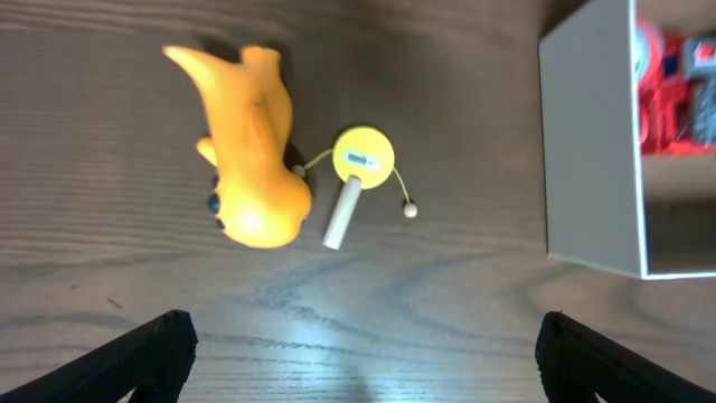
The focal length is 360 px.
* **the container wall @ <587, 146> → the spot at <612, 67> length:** 53 mm
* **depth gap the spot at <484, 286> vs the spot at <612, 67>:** 86 mm
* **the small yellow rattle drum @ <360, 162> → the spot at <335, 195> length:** 35 mm
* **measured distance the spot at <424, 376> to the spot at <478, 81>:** 256 mm
